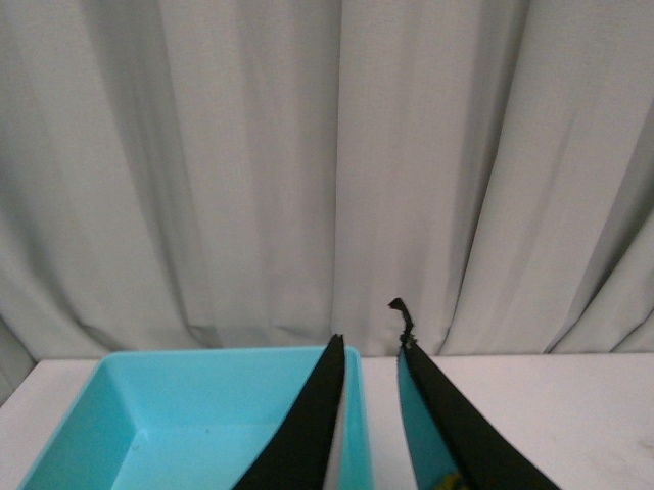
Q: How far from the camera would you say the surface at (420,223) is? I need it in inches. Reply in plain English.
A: The camera sees the surface at (420,223) at a depth of 14.9in.
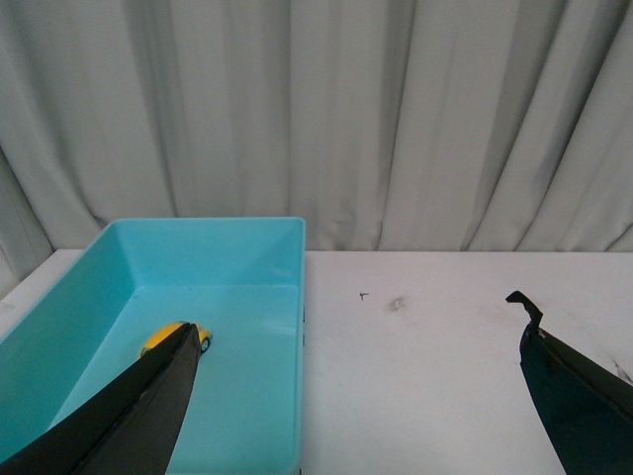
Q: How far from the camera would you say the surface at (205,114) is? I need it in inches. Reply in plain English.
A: The camera sees the surface at (205,114) at a depth of 18.8in.
